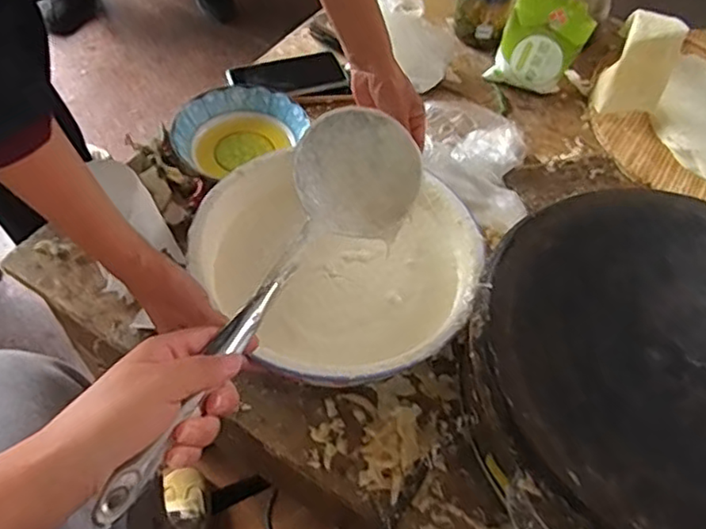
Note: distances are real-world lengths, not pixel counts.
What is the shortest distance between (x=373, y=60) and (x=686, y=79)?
0.56m

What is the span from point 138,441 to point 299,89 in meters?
0.63

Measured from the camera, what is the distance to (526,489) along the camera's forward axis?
19.45 inches

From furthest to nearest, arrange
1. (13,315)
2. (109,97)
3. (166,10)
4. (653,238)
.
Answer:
(166,10) > (109,97) > (13,315) > (653,238)

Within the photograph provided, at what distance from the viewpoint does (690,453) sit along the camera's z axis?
18.86 inches

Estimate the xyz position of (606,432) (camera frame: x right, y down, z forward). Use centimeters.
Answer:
(19.8, 13.1, 49.0)

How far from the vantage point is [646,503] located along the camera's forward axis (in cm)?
45.6

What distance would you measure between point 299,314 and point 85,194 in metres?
0.23

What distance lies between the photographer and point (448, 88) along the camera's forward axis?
3.140ft

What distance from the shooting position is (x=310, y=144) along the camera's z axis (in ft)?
1.79

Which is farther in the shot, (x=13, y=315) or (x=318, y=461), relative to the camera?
(x=13, y=315)

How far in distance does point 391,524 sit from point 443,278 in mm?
246

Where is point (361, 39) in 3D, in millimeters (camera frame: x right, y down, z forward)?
(9, -236, 660)

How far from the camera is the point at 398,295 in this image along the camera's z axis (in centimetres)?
65.1

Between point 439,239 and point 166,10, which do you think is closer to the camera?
point 439,239

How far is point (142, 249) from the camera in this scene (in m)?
0.50

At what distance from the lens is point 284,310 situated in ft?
2.05

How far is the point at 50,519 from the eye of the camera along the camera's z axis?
13.70 inches

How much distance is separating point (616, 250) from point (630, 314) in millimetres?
65

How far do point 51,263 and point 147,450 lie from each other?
0.43 metres

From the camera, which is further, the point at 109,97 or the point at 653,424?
the point at 109,97

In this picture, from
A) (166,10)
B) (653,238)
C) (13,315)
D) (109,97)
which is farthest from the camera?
(166,10)

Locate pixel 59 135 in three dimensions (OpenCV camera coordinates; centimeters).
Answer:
(-20.8, -9.2, 45.7)
